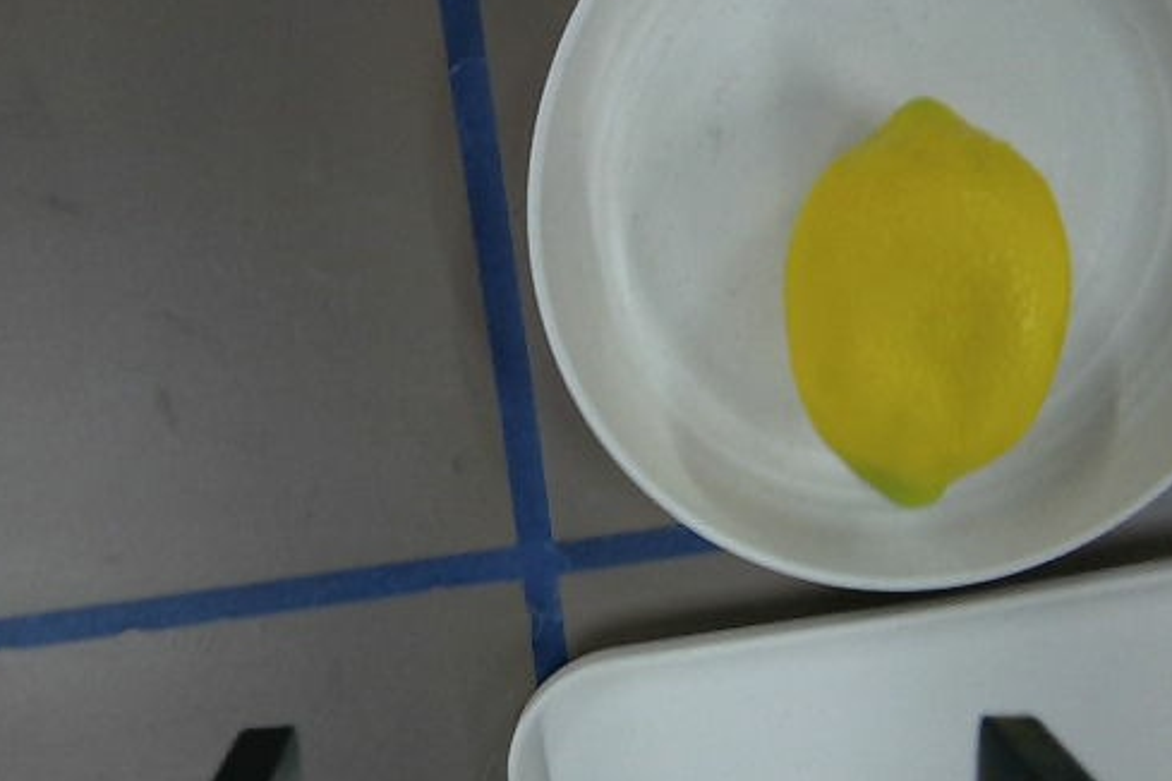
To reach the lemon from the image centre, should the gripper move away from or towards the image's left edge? away from
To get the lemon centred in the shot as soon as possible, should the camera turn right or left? right
